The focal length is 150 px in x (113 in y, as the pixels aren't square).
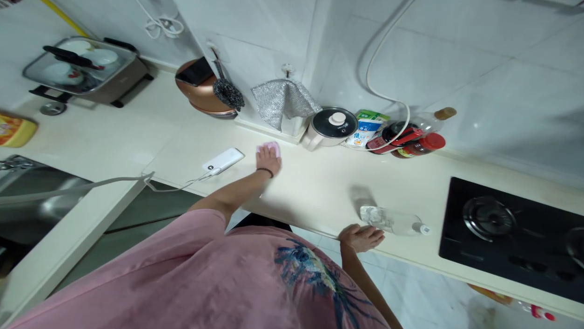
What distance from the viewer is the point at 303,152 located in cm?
63.1

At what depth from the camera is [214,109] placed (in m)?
0.555

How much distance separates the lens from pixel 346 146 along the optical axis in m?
0.643

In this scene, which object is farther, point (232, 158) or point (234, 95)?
point (232, 158)

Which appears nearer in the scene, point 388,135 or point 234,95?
point 234,95

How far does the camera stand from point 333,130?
0.577 metres

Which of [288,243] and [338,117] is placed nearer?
[288,243]

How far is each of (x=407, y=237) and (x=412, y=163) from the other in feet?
1.276

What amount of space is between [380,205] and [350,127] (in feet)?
1.393

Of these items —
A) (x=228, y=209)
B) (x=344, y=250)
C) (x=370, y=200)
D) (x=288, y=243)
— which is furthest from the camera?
(x=370, y=200)

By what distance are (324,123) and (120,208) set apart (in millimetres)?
886

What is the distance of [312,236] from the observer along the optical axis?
53.11 inches

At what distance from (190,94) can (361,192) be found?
765 mm

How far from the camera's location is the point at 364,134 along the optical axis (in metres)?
0.610

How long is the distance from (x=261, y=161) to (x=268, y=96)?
316mm

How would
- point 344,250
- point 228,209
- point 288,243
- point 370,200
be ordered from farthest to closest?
1. point 370,200
2. point 344,250
3. point 228,209
4. point 288,243

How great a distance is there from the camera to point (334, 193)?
23.64 inches

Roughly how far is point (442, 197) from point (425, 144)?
1.121 ft

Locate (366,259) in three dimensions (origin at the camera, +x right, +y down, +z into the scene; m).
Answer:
(0.683, 1.164, 1.388)

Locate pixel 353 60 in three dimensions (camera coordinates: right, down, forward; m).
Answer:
(0.159, -0.352, 0.377)

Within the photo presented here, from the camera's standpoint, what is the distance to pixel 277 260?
196mm

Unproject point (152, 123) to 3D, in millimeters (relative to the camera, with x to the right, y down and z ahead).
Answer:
(-591, -231, 617)

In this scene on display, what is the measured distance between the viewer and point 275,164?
1.852 feet
